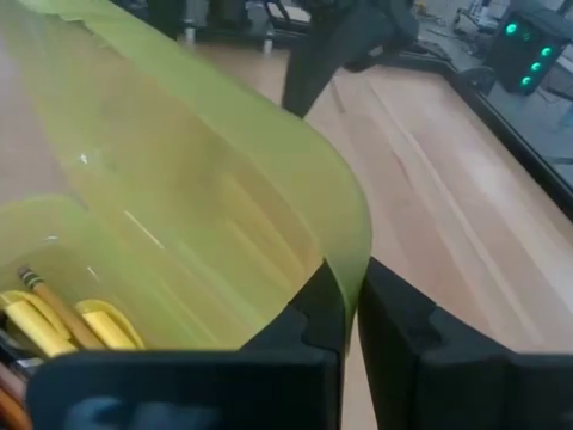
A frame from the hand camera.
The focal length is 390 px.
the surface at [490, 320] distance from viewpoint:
30 cm
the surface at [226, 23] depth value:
55 cm
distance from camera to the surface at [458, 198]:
41 cm
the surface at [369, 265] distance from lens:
10 cm
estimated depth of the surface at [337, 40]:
21 cm
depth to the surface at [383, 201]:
38 cm
